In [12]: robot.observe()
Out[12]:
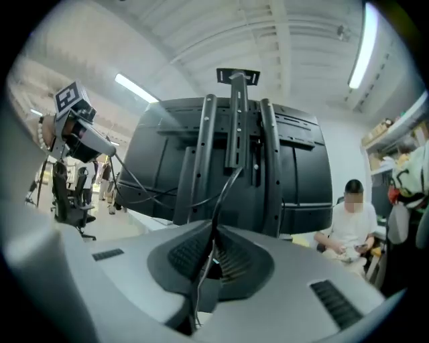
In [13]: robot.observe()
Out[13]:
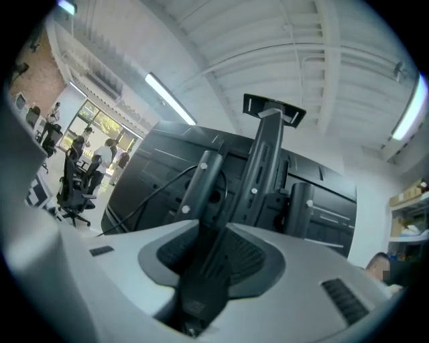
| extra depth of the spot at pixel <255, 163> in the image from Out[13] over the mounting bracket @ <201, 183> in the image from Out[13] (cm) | 4.5 |
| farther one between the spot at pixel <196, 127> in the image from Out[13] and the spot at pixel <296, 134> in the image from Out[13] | spot at pixel <296, 134> in the image from Out[13] |
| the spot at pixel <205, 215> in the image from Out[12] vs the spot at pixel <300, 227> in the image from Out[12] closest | spot at pixel <205, 215> in the image from Out[12] |
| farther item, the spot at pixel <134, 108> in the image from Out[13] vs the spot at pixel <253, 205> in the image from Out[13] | spot at pixel <134, 108> in the image from Out[13] |
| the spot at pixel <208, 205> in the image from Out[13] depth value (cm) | 22.8 |
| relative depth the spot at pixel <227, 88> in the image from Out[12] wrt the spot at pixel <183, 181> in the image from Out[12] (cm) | 117.3 |
